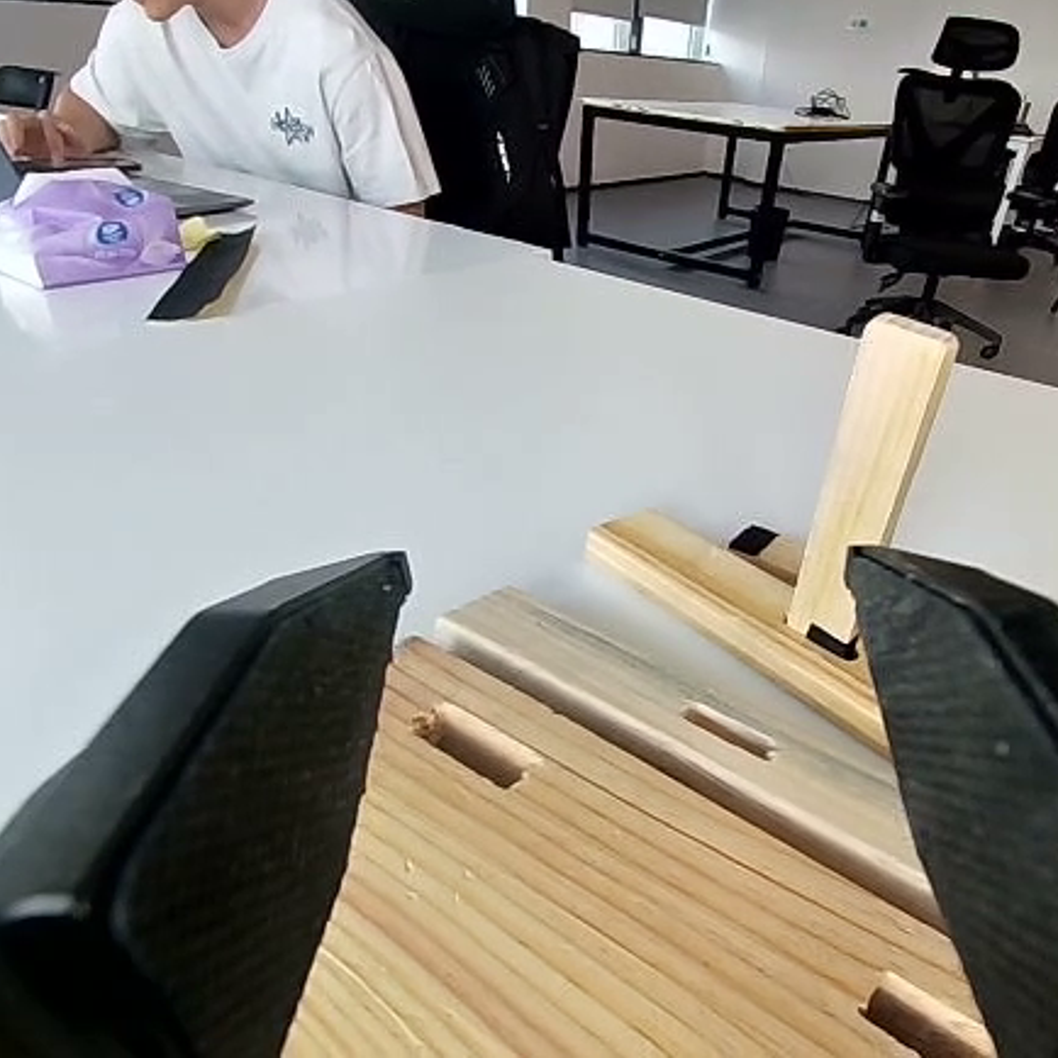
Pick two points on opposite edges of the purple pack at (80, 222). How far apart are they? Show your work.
Real span ≈ 8.5 cm
Edges: (75, 172), (87, 283)
Span in the image = sqrt((87 - 75)^2 + (283 - 172)^2) = 112 px
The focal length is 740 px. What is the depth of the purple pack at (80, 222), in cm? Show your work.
Depth = focal length * real span / span in the image = 740 * 8.5 / 112 = 56.2 cm
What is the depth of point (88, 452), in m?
0.373
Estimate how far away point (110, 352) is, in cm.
48.0
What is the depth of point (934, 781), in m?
0.075
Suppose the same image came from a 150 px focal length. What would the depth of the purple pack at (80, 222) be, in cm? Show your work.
Depth = focal length * real span / span in the image = 150 * 8.5 / 112 = 11.4 cm
